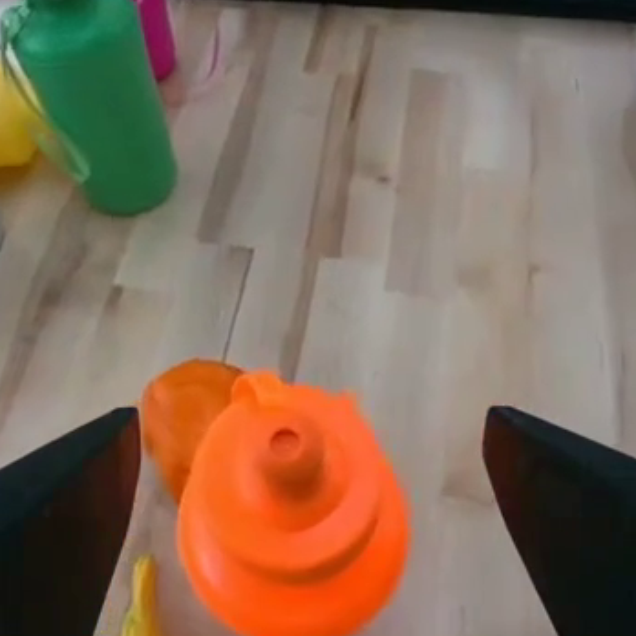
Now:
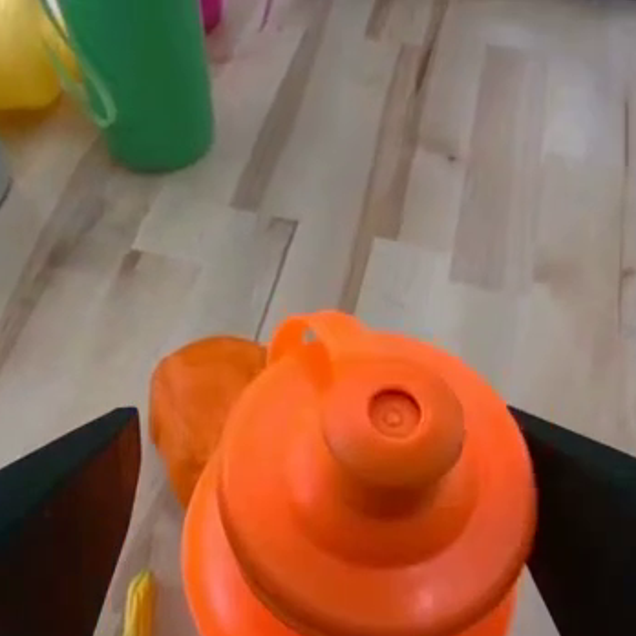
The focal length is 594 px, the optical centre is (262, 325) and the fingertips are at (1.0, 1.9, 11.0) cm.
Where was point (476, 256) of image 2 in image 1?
[406, 267]
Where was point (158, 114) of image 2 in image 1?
[125, 168]
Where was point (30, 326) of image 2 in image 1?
[33, 360]
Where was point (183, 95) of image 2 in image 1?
[145, 150]
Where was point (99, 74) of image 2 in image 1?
[71, 139]
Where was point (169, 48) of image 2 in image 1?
[129, 115]
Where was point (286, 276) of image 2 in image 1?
[246, 299]
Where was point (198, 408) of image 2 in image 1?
[182, 422]
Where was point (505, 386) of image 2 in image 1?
[432, 377]
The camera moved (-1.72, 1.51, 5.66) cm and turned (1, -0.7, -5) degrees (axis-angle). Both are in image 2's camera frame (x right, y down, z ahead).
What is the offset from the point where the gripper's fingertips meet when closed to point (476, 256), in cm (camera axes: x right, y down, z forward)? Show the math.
In image 1: (406, 267)
Lens distortion: small
Without the rotation = (406, 267) rotated by (-1, 0.7, 5) degrees = (418, 290)
Parallax in x = 418 - 476 = -58 px
Pixels from centre = 418 - 262 = 156 px
Depth = (focal length · move right - pixels from centre · move ahead) / parallax = (594 · (-1.72) - 156 · 5.66) / (-58) = (-1021.68 - 882.96) / (-58) = -1904.64 / (-58) = 32.8 cm
Right of the camera = (x - centre x) · depth / focal length = (476 - 262) · 32.8 / 594 = 11.8 cm
Down from the camera = (y - centre y) · depth / focal length = (256 - 325) · 32.8 / 594 = -3.8 cm
Offset = (right, down, depth) - fingertips = (11.8, -3.8, 32.8) - (1.0, 1.9, 11.0) = (10.8, -5.7, 21.8) cm
If I closed now, would that point be between the fingertips? no
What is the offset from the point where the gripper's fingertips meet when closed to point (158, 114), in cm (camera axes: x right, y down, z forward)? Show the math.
In image 1: (125, 168)
Lens distortion: small
Without the rotation = (125, 168) rotated by (-1, 0.7, 5) degrees = (147, 168)
Parallax in y = 168 - 114 = 54 px
Pixels from centre = 168 - 325 = -157 px
Depth = (focal length · move down - pixels from centre · move ahead) / parallax = (594 · 1.51 - (-157) · 5.66) / 54 = (896.94 - (-888.62)) / 54 = 1785.56 / 54 = 33.1 cm
Right of the camera ≈ -5.9 cm
Down from the camera ≈ -11.9 cm
Offset = (right, down, depth) - fingertips = (-5.9, -11.9, 33.1) - (1.0, 1.9, 11.0) = (-6.9, -13.8, 22.1) cm
If I closed now, would that point be between the fingertips? no
